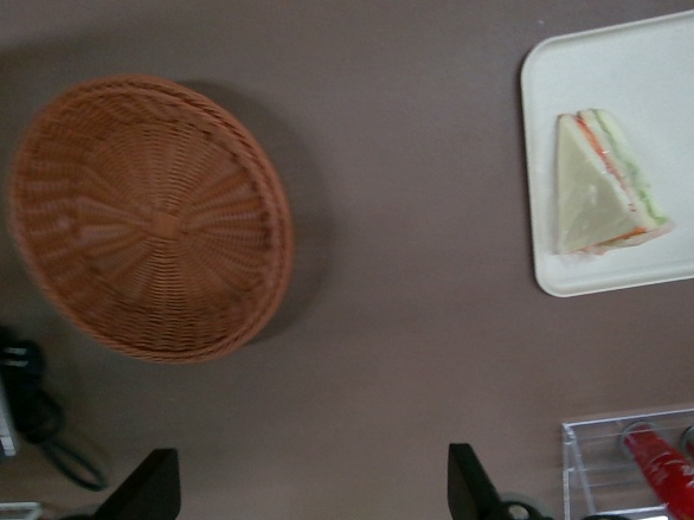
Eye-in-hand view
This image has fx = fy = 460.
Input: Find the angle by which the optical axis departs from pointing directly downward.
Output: 16°
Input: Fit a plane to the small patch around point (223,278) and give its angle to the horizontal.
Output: 3°
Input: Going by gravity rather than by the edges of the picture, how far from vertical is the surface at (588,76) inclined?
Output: 89°
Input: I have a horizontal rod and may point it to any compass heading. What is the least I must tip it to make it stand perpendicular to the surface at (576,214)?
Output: 29°
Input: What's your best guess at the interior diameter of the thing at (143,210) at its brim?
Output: 27.6 cm
